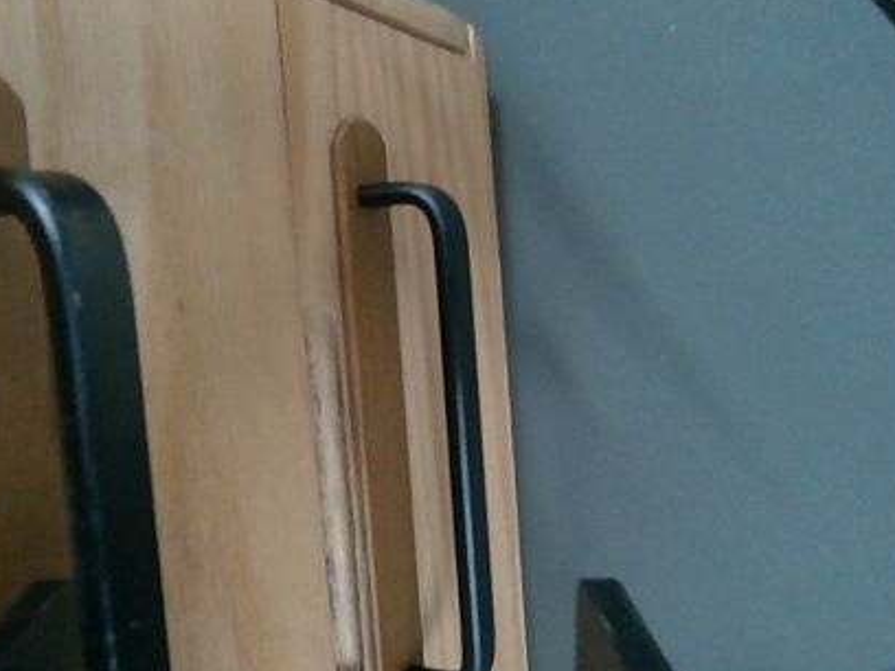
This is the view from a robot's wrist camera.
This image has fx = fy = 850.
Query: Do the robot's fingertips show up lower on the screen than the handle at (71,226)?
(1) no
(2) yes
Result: (2)
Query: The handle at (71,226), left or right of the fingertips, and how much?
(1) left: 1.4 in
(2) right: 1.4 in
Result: (1)
